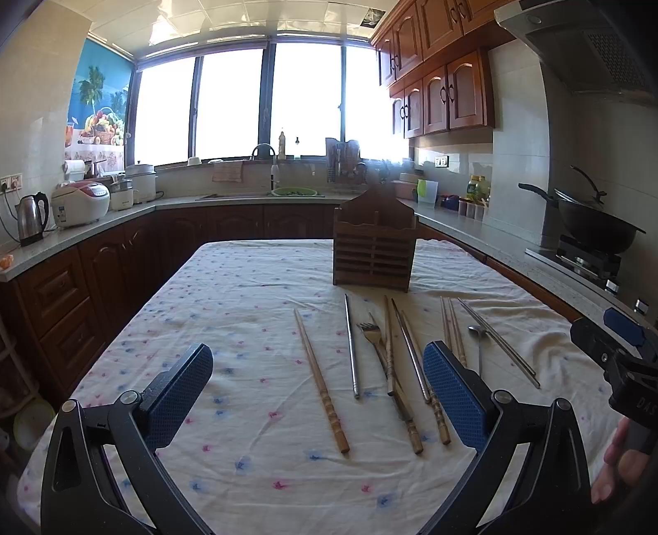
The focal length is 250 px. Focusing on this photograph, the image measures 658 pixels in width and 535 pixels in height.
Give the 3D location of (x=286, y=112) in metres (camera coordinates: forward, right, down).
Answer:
(1.852, -0.344, -1.314)

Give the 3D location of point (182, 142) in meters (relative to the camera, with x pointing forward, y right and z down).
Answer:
(1.777, -1.268, -1.113)

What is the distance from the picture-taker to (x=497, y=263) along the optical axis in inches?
23.30

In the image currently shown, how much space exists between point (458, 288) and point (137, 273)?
57.69 inches

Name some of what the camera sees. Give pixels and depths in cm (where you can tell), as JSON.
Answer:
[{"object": "long metal spoon", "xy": [479, 334], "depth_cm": 31.9}, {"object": "kettle", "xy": [30, 217]}, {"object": "fork", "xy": [375, 337], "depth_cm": 31.5}, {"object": "brown wooden utensil holder", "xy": [373, 243], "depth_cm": 43.2}, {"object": "stove", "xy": [588, 259]}]

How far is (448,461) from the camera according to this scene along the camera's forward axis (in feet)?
0.48

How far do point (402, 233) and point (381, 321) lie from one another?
15.5 cm

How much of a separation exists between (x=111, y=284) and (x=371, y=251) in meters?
1.18

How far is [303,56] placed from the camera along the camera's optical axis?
1.68 m

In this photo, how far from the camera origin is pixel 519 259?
515 millimetres

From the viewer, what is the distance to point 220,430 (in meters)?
0.17

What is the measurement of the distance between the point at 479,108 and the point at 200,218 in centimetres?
160.0

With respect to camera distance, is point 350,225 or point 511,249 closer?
point 350,225

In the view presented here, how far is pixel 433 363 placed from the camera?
9.9 centimetres

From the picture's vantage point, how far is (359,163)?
5.661ft

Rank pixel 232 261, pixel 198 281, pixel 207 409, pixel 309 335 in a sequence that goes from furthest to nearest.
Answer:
pixel 232 261 → pixel 198 281 → pixel 309 335 → pixel 207 409

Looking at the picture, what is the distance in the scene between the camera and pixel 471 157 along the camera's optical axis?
1.32 m

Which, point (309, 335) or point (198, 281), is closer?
point (309, 335)
